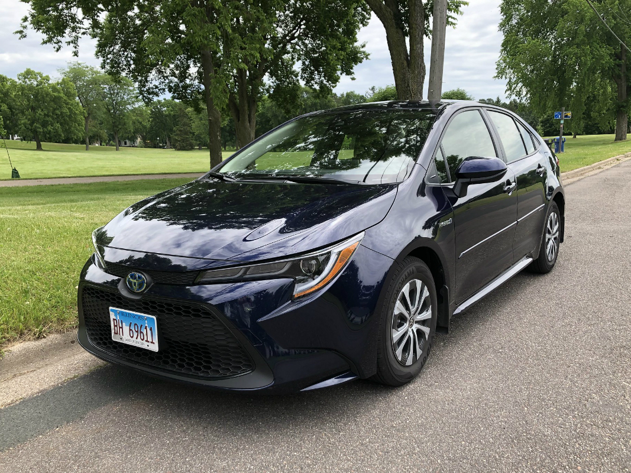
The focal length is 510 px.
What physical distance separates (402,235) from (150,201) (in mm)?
1645

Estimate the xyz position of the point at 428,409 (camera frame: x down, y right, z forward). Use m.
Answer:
(0.88, 0.58, 2.59)

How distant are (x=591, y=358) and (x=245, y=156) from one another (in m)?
2.78

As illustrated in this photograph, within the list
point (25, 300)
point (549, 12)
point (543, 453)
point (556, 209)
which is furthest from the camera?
point (549, 12)

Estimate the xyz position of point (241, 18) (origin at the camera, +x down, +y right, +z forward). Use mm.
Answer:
(-7326, -2486, 17043)

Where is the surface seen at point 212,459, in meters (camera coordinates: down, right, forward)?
(0.97, -0.45, 2.22)

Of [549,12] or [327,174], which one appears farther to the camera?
[549,12]

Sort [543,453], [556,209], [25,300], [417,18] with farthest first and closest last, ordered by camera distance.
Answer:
[417,18] > [556,209] > [25,300] > [543,453]

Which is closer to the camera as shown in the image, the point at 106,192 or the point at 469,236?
the point at 469,236

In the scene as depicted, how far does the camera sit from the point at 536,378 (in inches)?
114

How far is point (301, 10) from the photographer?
2284 centimetres

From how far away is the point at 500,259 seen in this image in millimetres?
3821

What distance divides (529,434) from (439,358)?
91 cm

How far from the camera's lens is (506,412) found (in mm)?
2541

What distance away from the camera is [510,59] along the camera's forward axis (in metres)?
40.1

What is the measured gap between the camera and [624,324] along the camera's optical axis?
3.68 m

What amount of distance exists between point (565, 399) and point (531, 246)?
2103 mm

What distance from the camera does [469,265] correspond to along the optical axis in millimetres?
3328

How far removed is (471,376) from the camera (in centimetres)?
295

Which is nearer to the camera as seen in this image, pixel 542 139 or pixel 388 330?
pixel 388 330

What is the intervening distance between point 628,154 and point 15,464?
2862 centimetres

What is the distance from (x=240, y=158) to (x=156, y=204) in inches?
40.3

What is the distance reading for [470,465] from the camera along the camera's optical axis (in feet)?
6.99
